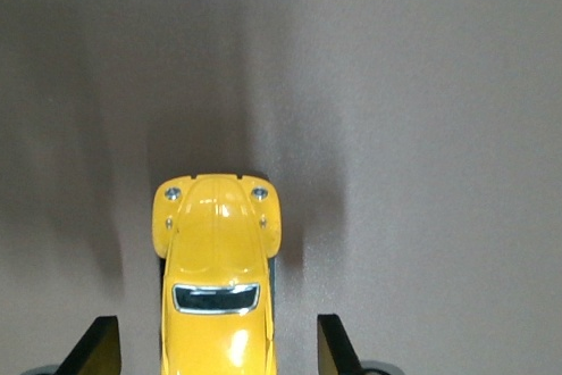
| jaw tip to the yellow beetle car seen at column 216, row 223 distance | 4.8 centimeters |
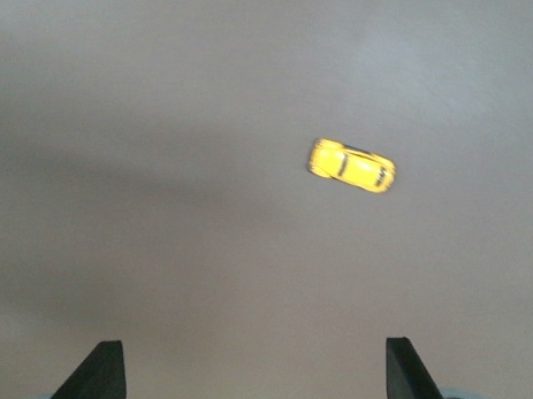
| jaw tip to the yellow beetle car distance | 41.3 centimeters |
